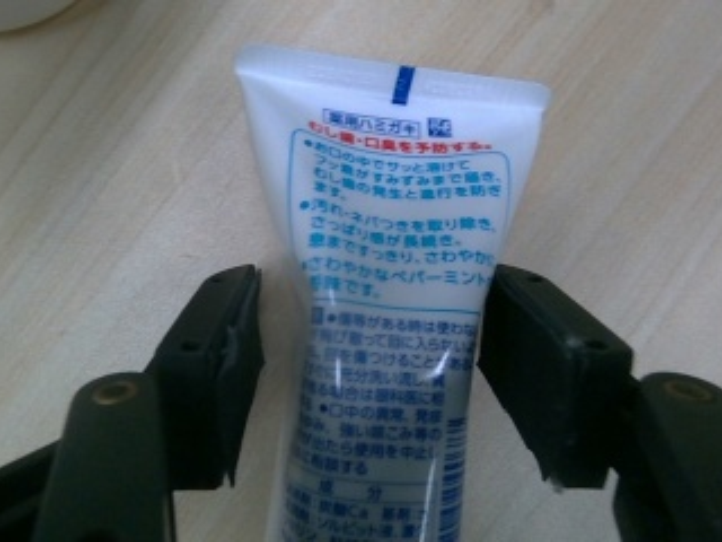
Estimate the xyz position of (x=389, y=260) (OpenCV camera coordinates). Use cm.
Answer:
(0.5, -0.2, 8.3)

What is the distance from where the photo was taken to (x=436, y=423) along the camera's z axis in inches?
3.05

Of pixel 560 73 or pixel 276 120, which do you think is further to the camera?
pixel 560 73

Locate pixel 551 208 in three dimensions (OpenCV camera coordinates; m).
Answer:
(0.046, -0.015, 0.121)

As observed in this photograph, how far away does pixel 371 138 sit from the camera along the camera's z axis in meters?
0.092

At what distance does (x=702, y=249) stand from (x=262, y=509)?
0.124 metres

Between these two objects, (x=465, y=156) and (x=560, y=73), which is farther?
(x=560, y=73)

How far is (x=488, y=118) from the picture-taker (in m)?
0.088

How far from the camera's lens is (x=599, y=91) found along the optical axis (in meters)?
0.122

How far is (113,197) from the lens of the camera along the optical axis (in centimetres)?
10.8

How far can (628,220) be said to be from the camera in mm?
124

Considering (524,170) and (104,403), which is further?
(524,170)

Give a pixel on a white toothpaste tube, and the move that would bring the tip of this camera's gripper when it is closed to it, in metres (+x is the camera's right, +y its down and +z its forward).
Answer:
[395, 281], offset (0.004, -0.005, -0.031)

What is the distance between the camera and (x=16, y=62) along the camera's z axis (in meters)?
0.105

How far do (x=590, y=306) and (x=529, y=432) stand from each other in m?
0.054

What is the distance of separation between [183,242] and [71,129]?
0.037 metres

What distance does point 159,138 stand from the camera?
10.9 centimetres

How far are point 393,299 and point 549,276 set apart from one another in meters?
0.057
